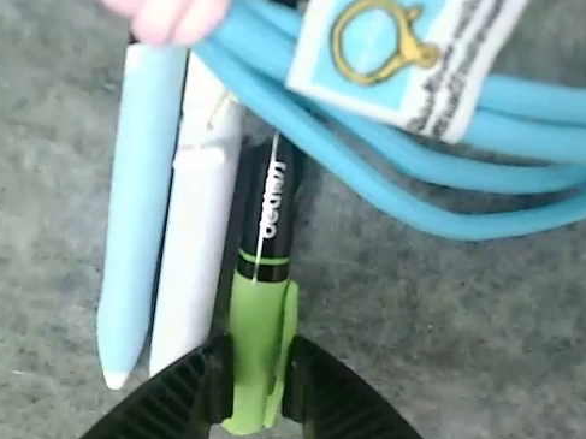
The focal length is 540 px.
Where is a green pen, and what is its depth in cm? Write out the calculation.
Position in the image: (260, 283)
Endpoints: (256, 432), (272, 138)
Size in the image = sqrt((272 - 256)**2 + (432 - 138)**2) = 294 px
Real size ~ 6.7 cm
Depth = focal length * real size / size in the image = 540 * 6.7 / 294 = 12.3 cm
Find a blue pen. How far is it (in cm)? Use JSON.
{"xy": [143, 174], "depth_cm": 10.7}
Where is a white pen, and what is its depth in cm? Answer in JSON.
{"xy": [199, 211], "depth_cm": 10.8}
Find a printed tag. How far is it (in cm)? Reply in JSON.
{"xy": [408, 35], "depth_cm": 8.6}
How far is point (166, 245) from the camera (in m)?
0.113
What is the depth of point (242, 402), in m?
0.124
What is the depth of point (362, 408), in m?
0.103
